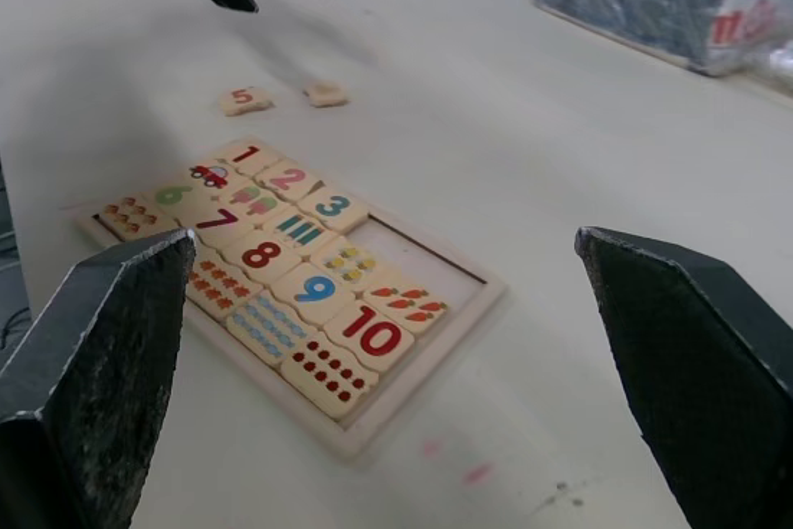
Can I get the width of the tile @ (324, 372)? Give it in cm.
3.6 centimetres
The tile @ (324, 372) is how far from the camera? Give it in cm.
23.7 centimetres
